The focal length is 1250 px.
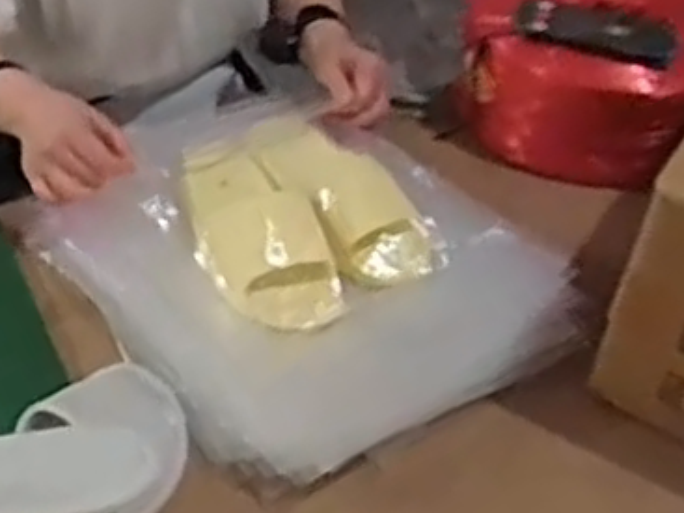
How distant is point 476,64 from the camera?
49.29 inches

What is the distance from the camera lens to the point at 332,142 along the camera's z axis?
113.4cm

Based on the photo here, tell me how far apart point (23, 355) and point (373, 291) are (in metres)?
0.291

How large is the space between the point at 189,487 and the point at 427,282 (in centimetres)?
26.4

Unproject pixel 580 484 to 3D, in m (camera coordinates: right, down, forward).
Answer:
(0.178, 0.171, 0.955)

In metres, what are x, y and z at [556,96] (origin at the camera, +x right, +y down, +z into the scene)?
(0.209, -0.157, 1.238)

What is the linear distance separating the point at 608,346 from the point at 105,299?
1.359ft

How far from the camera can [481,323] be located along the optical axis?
1049 mm

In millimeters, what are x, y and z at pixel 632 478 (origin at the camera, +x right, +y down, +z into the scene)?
(222, 170, 977)

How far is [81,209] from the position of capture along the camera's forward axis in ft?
3.516

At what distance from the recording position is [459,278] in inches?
41.81

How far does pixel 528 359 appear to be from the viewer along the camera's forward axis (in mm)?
1050

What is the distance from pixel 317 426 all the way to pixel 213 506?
0.332ft

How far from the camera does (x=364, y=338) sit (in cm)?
102.1

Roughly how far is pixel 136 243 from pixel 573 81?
1.487ft

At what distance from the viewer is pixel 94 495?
0.778 m

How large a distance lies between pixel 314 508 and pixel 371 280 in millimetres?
211

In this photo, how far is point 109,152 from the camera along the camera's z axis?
1.058 metres
